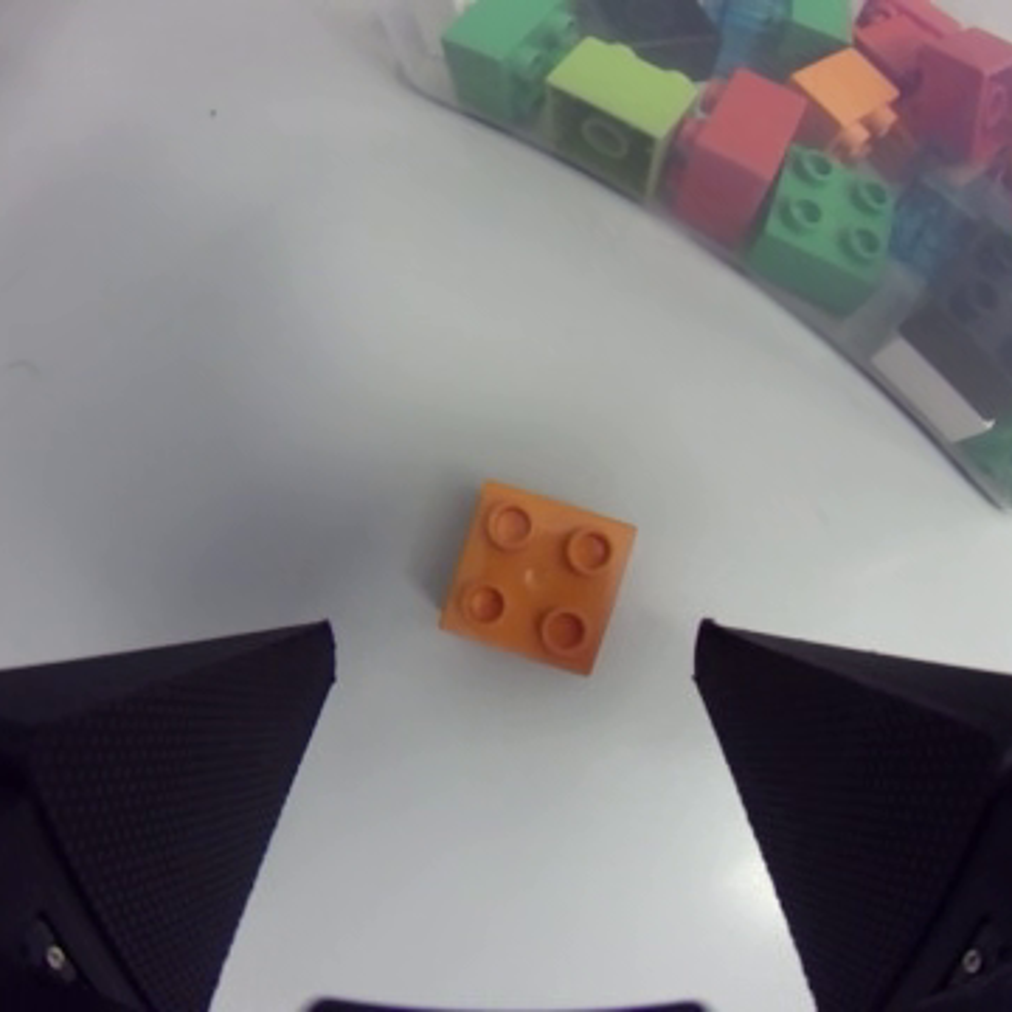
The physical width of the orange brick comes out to 32 millimeters.
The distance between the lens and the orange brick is 123 millimeters.
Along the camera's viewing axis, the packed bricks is 80 millimeters out.
